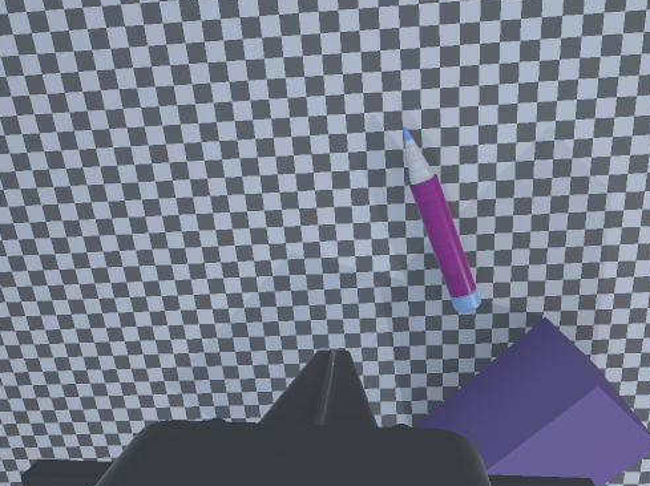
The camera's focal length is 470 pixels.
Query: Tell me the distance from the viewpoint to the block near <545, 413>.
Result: Maybe 0.183 meters.
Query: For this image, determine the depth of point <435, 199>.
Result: The depth is 0.204 meters.
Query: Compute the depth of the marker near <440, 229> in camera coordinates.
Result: Somewhere near 0.207 meters.
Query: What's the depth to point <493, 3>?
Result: Approximately 0.191 meters.
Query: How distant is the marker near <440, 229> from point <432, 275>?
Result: Straight line: 0.031 meters.
